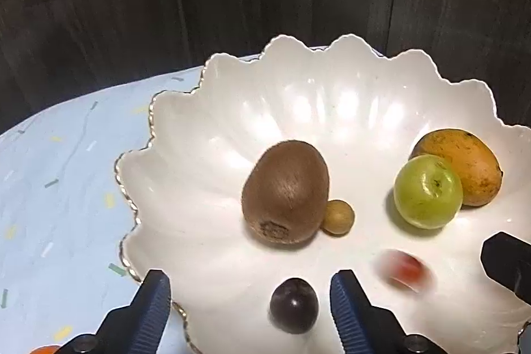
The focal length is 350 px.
If a waterline drawn on the image rose steadily from its bottom edge, which of the mango or the small red fruit at (404,269) would it reach last? Format: JSON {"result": "the mango"}
Sweeping your eyes across the image from right to left, which do you reach first, the green apple or the dark plum? Format: JSON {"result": "the green apple"}
After a horizontal flip of the picture, which one should I tell a viewer is the leftmost, the green apple or the small tan fruit at (337,218)? Format: JSON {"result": "the green apple"}
If your backpack had only a little room left, which would be easier to squeeze in: the kiwi or the dark plum? Format: JSON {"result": "the dark plum"}
Scanned at equal distance, which of the dark plum or the kiwi would fill fewer pixels of a time-of-flight sensor's image? Format: JSON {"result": "the dark plum"}
With the camera turning rightward, would whatever is at the centre of the current view leave the shot earlier or later than the mango? Format: JSON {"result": "earlier"}
